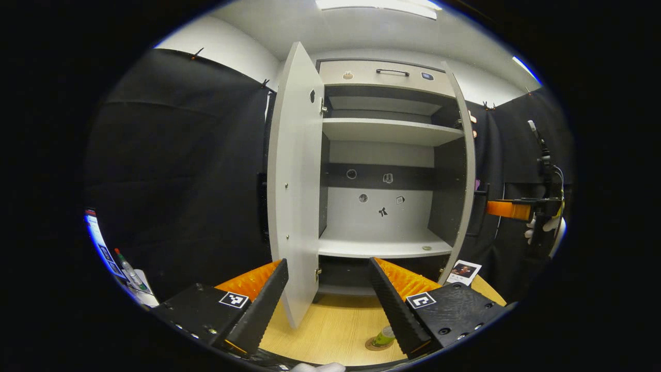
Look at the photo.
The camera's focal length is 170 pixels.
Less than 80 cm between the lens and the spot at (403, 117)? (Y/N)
Y
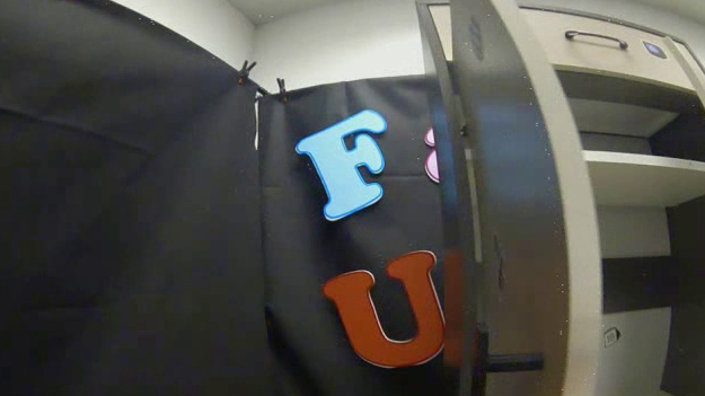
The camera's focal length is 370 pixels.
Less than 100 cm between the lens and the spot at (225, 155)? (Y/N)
Y
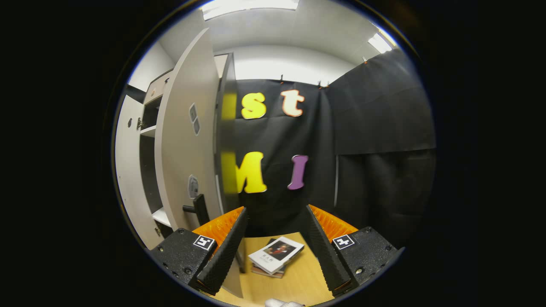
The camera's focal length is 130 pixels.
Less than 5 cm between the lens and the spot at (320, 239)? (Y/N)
N
